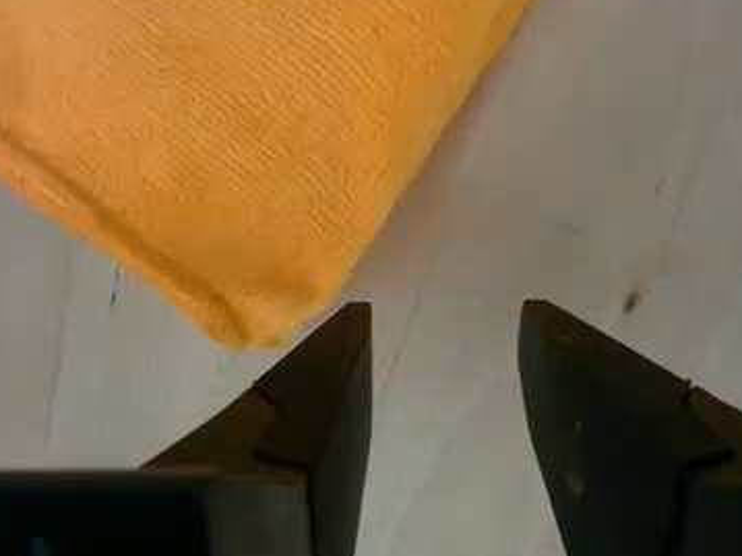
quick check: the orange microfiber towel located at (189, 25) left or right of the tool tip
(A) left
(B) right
(A)
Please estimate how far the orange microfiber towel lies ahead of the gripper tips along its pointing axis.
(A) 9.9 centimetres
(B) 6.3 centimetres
(B)
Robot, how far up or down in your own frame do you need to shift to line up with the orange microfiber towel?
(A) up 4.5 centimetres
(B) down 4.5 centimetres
(A)
